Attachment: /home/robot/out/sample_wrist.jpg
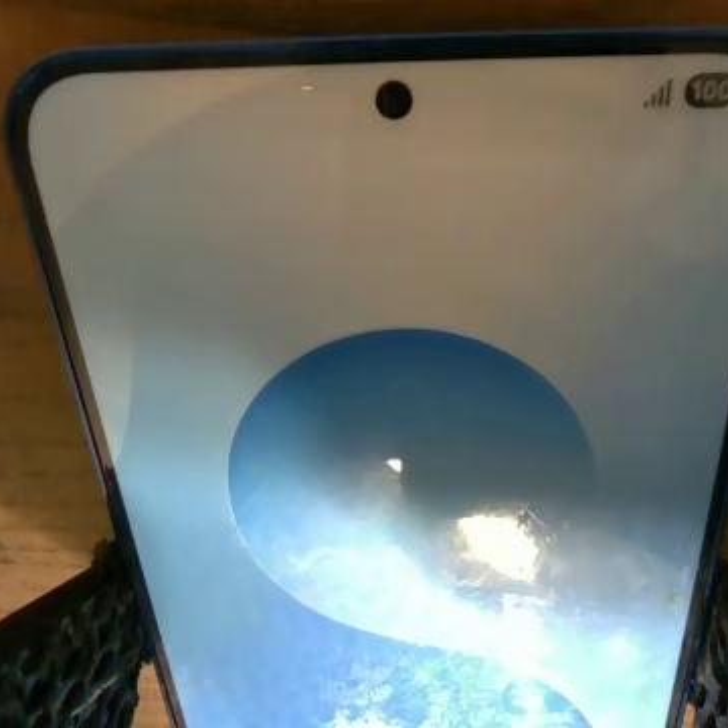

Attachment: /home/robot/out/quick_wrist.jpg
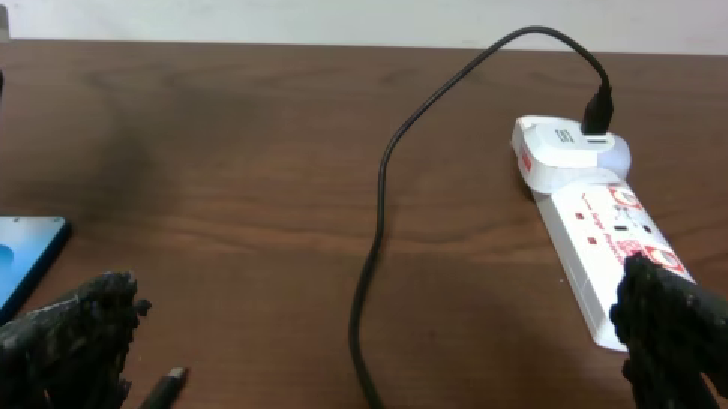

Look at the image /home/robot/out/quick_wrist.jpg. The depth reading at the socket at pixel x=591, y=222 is 12.0 in.
